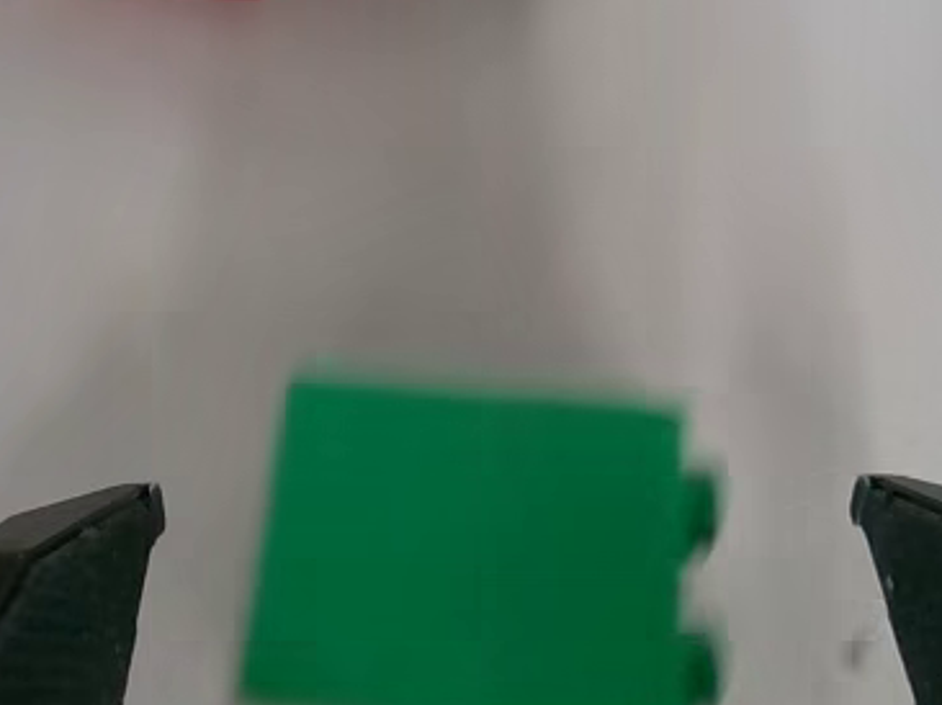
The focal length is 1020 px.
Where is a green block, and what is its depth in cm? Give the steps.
Pixel: (472, 562)
Edges: (265, 542), (680, 582)
Apparent size = √((680 − 265)² + (582 − 542)²) = 417 px
Physical size ≈ 4.1 cm
Distance from the camera = focal length × physical size ÷ apparent size = 1020 × 4.1 ÷ 417 = 10.0 cm
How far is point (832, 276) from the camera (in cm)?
14.2
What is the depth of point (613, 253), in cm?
14.5
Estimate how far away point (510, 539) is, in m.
0.10
